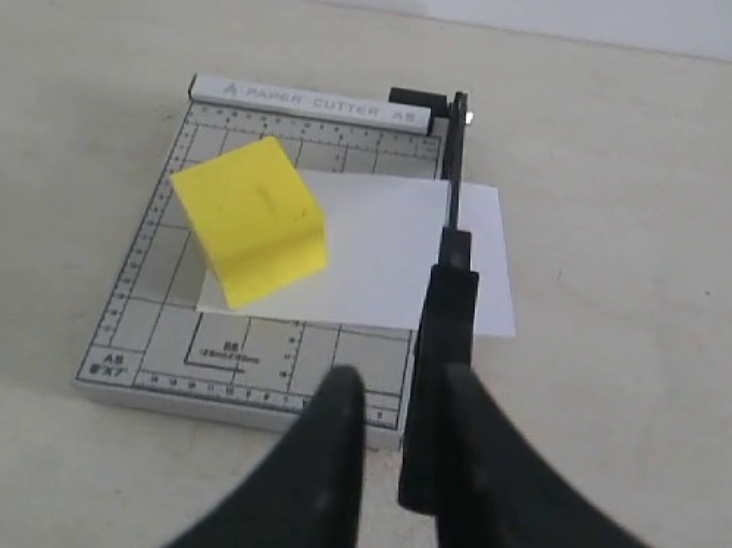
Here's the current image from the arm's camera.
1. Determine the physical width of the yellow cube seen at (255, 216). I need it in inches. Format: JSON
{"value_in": 2.4}
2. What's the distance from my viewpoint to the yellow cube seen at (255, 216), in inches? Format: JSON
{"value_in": 14.8}
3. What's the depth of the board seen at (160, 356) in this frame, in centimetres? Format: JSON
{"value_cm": 39.4}
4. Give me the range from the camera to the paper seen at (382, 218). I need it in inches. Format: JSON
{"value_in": 17.7}
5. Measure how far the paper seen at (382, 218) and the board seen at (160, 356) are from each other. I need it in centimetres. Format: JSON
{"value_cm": 15.1}
